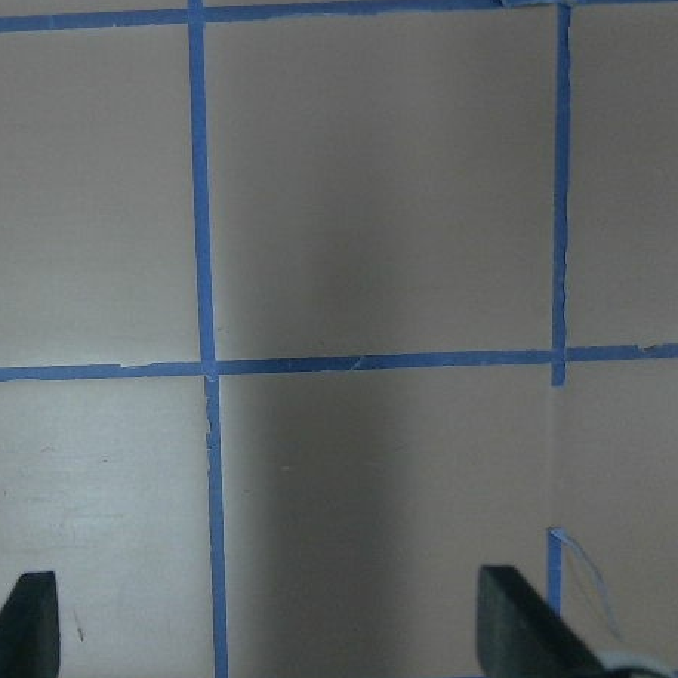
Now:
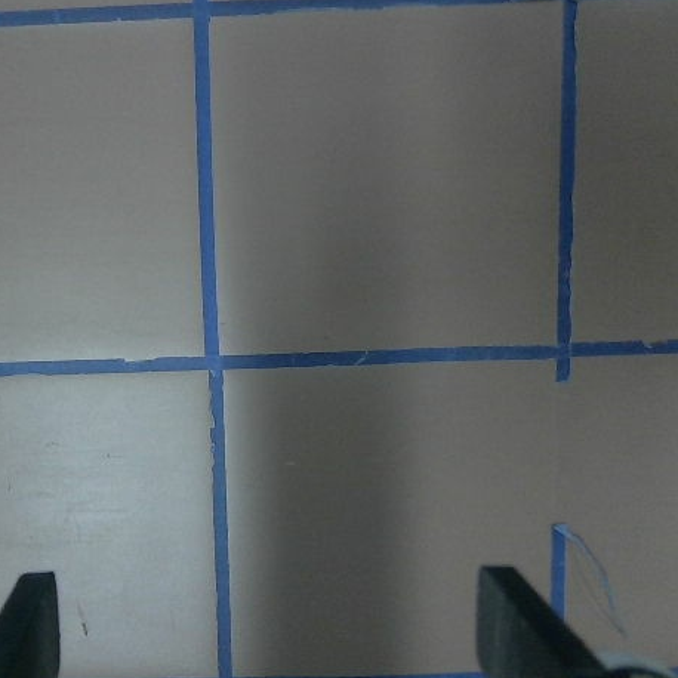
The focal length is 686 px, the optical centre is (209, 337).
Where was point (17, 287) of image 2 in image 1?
[12, 293]
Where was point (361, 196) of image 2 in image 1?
[357, 201]
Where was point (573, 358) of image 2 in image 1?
[569, 363]
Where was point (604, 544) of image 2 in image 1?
[600, 548]
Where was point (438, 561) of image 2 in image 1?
[435, 566]
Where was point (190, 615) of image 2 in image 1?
[186, 620]
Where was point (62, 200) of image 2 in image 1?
[58, 205]
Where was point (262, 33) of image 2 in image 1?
[257, 38]
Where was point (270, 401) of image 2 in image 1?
[266, 406]
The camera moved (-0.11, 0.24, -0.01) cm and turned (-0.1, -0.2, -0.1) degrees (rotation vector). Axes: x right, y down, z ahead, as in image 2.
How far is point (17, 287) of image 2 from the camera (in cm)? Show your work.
Same point in image 1: (12, 293)
Lens distortion: small
With the camera's turn undone = (12, 293) rotated by (0.1, 0.2, 0.1) degrees = (15, 292)
Shift in y = 292 - 287 = 5 px, too small to triangulate
Depth by eye ~ 48.1 cm
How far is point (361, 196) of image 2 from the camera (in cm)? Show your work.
Same point in image 1: (357, 201)
Lens distortion: small
With the camera's turn undone = (357, 201) rotated by (0.1, 0.2, 0.1) degrees = (360, 200)
Shift in y = 200 - 196 = 4 px, too small to triangulate
Depth by eye ~ 46.8 cm
